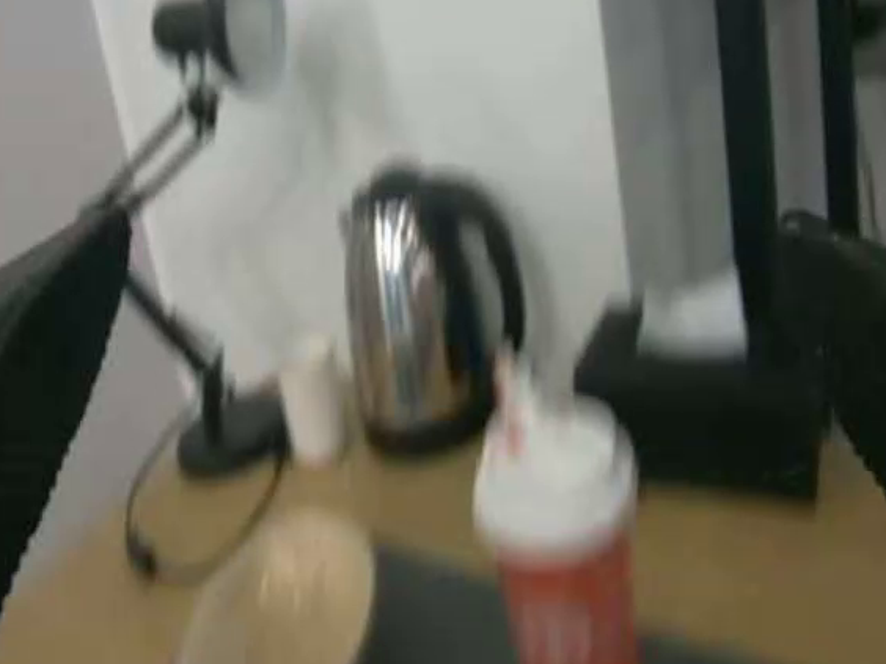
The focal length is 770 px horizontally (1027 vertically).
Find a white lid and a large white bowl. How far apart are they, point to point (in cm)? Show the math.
White lid: pixel (556, 473), depth ≈ 41.4 cm
Large white bowl: pixel (280, 627), depth ≈ 63.3 cm
Gap in the image plane ≈ 23.5 cm
Depth gap = 63.3 - 41.4 = 21.9 cm
Distance = √(gap in the image plane² + depth gap²) = √(23.5² + 21.9²) = 32.1 cm
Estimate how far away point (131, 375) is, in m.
1.343
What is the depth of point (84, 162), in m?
1.258
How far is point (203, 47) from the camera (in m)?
0.788
